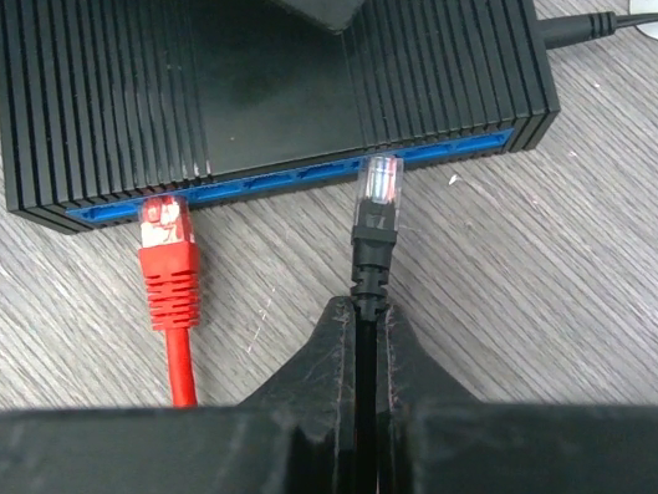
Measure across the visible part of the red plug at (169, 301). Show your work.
True size ≈ 4.5 cm
Edge pixels: (169, 197), (169, 370)
Size in the image = 370 − 197 = 173 px
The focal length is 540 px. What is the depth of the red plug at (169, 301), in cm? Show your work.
Distance from the camera = focal length × true size / size in the image = 540 × 4.5 / 173 = 14.0 cm
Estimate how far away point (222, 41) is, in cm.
13.6
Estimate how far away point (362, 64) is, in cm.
13.5
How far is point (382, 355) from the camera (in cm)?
10.3
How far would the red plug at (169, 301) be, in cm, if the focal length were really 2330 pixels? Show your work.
Distance from the camera = focal length × true size / size in the image = 2330 × 4.5 / 173 = 60.6 cm
